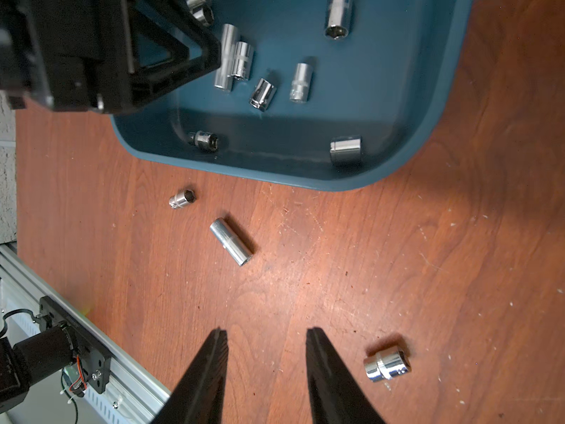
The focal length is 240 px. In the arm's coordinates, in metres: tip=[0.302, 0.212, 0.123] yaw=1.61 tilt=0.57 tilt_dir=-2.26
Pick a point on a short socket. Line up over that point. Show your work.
Short socket: at (299, 90)
Spot straight below the gripper: (330, 263)
Offset right in the image ~ -0.025 m
Offset up in the image ~ 0.127 m
Image right, in the arm's axes = (cos(yaw), sin(yaw)) = (cos(1.61), sin(1.61)) = (-0.039, 0.999)
Image up, in the arm's axes = (-sin(yaw), cos(yaw)) = (-0.999, -0.039)
Move = offset right * image right + offset up * image up = -0.025 * (-0.039, 0.999) + 0.127 * (-0.999, -0.039) = (-0.126, -0.030) m
Target = tip + move = (0.302, 0.212) + (-0.126, -0.030) = (0.176, 0.182) m
Length of the move = sqrt((-0.126)**2 + (-0.030)**2) = 0.130 m
Already lined up (within 0.02 m)? 0.130 >= 0.02, so no
